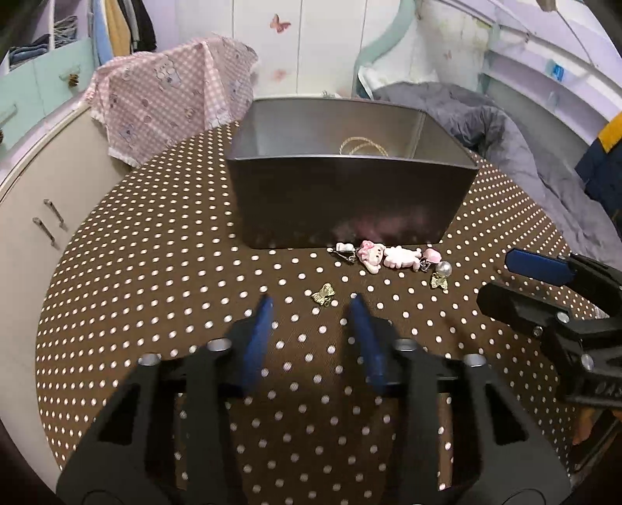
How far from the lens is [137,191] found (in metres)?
0.19

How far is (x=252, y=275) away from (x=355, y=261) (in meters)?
0.06

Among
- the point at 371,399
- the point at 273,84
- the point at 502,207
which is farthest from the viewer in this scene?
the point at 273,84

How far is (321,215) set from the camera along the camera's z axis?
132mm

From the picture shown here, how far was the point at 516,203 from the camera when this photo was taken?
20.6cm

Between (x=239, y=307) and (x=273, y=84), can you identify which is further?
(x=273, y=84)

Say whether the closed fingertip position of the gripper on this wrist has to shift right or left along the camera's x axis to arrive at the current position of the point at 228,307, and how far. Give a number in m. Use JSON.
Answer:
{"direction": "left", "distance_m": 0.046}

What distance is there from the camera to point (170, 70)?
527 millimetres

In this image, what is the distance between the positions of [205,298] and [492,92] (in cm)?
223.4

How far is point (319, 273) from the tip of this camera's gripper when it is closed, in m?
0.02

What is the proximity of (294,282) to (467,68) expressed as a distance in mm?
2087

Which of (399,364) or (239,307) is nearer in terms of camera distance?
(399,364)

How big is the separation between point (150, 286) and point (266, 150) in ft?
0.46

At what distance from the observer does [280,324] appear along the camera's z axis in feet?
0.39

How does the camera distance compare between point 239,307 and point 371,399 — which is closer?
point 371,399

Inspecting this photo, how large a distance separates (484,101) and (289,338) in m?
1.66

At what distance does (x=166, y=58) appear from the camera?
19.42 inches

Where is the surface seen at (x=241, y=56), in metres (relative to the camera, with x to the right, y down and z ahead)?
(-0.342, -0.894, 0.878)

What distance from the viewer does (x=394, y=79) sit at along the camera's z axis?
124.6 cm

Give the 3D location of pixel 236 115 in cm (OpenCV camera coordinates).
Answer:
(-35.2, -57.9, 97.7)

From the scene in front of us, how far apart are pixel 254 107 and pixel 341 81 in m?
1.49

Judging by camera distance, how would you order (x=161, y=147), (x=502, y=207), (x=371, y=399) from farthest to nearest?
(x=161, y=147)
(x=502, y=207)
(x=371, y=399)

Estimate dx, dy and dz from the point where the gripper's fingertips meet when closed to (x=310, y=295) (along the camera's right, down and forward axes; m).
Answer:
(-0.001, -0.004, 0.002)

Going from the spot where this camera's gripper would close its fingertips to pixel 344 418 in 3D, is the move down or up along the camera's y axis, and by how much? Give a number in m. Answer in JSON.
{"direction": "down", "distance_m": 0.048}

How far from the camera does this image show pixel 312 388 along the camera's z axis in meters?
0.10

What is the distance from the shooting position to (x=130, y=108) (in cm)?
57.2

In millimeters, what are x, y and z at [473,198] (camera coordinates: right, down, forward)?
(160, -42, 199)
